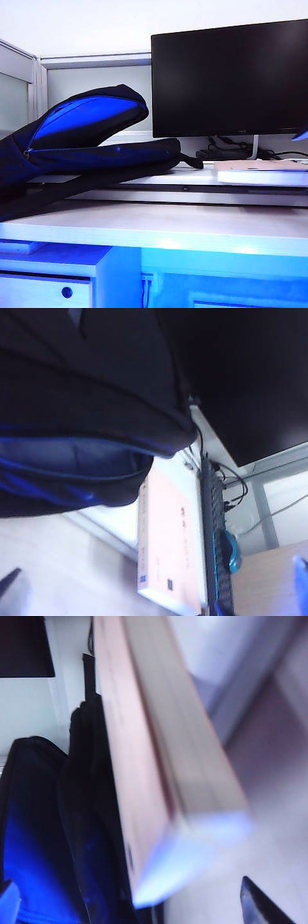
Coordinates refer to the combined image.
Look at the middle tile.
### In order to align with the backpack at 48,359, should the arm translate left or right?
left

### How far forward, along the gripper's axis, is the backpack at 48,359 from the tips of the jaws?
approx. 18.9 centimeters

